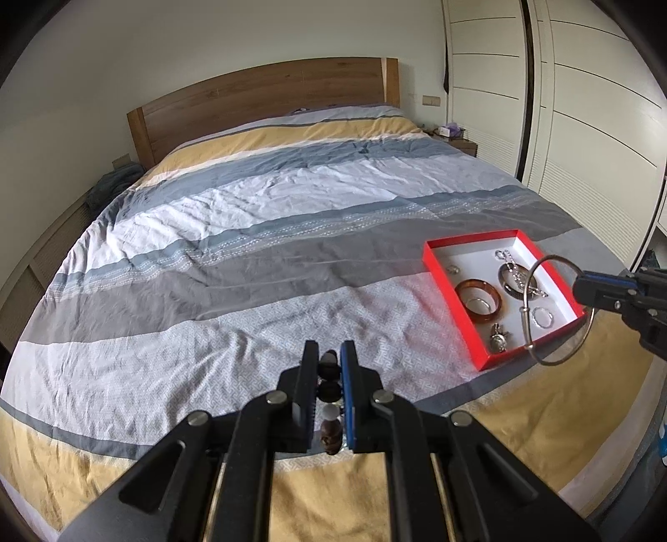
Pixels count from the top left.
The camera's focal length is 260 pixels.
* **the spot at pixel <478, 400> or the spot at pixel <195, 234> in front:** the spot at pixel <478, 400>
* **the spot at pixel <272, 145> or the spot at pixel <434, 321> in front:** the spot at pixel <434, 321>
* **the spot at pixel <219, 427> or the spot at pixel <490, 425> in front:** the spot at pixel <219, 427>
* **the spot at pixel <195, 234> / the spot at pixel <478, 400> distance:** 62.4cm
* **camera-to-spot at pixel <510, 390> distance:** 22.3cm
